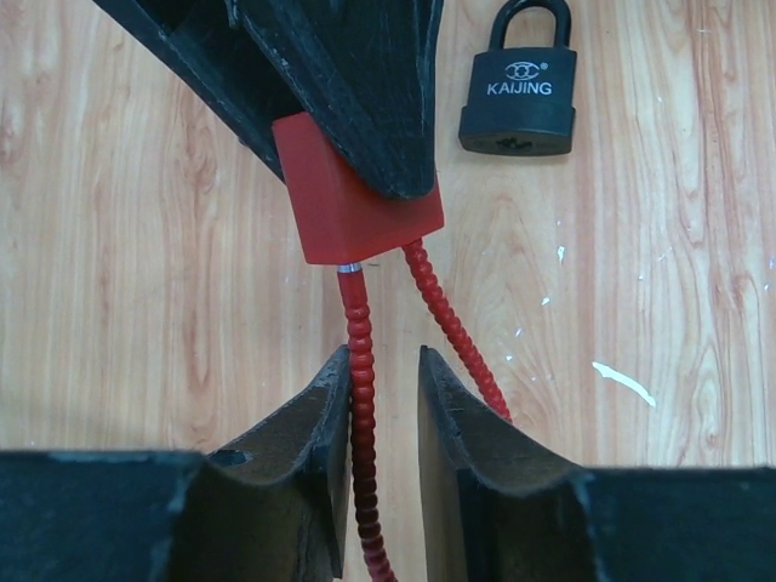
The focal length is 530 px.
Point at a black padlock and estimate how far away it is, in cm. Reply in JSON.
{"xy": [518, 112], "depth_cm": 25.8}
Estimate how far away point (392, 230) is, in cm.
10.8
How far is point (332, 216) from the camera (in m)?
0.10
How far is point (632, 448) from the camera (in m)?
0.25
